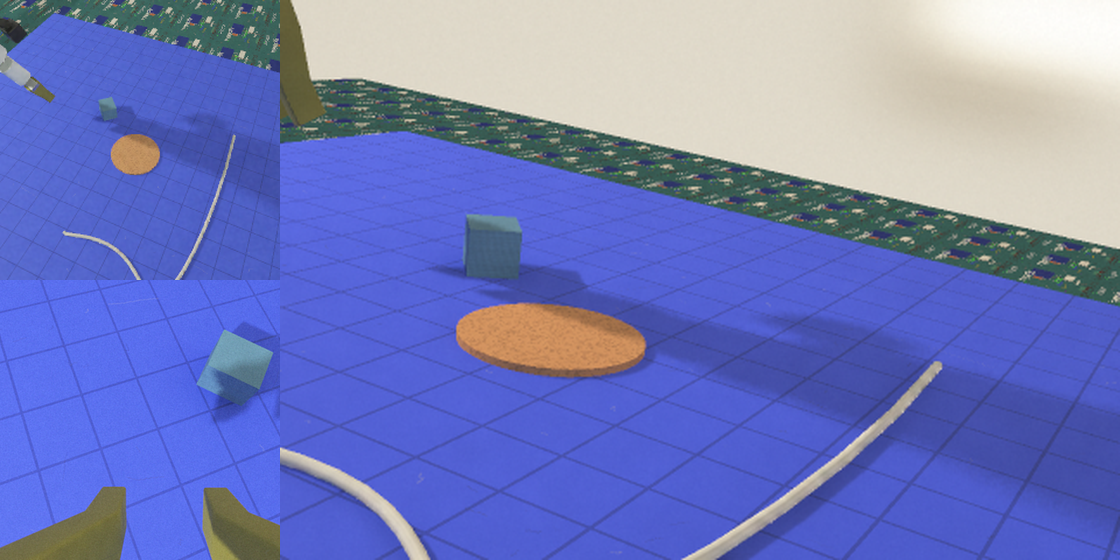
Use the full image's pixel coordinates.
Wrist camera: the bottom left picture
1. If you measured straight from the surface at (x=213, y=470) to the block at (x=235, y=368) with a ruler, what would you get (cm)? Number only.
6.8
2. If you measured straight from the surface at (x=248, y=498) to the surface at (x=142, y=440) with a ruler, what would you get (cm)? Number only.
7.9
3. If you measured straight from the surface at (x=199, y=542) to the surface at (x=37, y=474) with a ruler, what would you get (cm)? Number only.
10.8
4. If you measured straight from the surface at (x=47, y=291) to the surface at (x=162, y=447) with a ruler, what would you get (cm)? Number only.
14.8
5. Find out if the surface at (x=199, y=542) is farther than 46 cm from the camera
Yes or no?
no
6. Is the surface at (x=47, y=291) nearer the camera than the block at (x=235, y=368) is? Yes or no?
no
